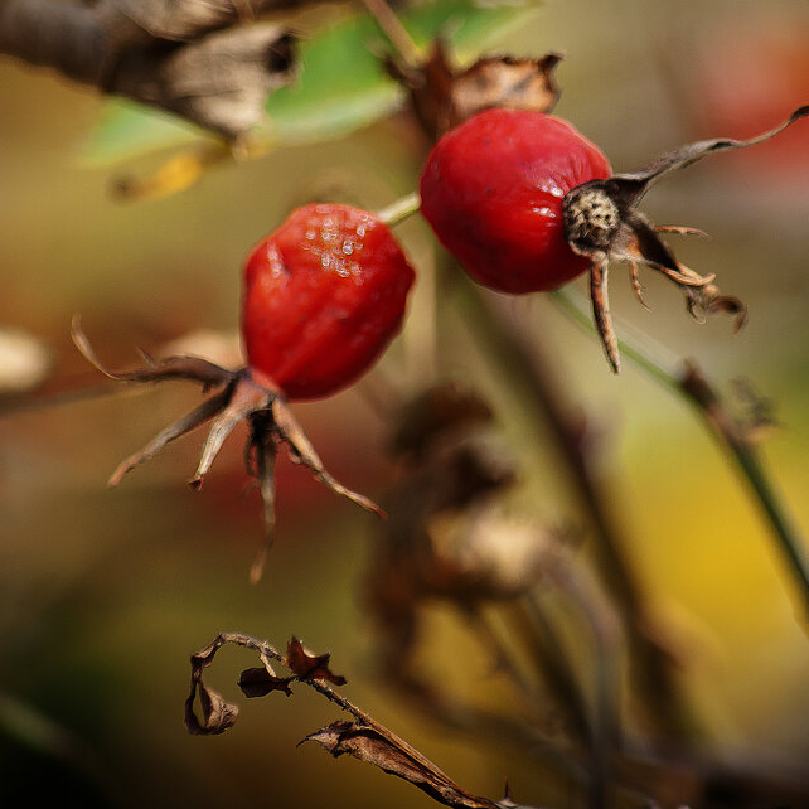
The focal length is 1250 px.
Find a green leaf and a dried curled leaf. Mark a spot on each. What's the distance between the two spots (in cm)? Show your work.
Green leaf: pixel (318, 83), depth ≈ 10.3 cm
Dried curled leaf: pixel (184, 22), depth ≈ 8.8 cm
Offset across the image ≈ 0.8 cm
Depth offset = 10.3 − 8.8 = 1.5 cm
Straight-line distance = √(offset across the image² + depth offset²) = √(0.8² + 1.5²) = 1.7 cm
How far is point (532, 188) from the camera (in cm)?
7.8
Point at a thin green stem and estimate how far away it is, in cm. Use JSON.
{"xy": [781, 536], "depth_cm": 8.6}
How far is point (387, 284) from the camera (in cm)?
8.4
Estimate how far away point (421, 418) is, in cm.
11.2
